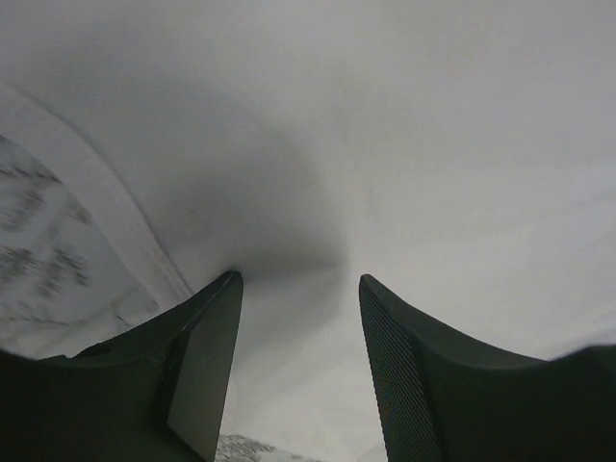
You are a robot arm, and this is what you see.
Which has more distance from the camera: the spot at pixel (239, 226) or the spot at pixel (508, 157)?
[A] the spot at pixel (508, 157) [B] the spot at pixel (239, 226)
A
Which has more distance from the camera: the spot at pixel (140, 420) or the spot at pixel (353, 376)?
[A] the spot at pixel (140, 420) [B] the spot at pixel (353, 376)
B
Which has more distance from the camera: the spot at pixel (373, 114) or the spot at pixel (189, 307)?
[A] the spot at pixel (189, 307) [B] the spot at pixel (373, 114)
B
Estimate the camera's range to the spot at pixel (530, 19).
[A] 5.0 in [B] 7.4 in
A
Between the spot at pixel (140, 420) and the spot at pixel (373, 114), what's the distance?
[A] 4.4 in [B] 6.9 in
A
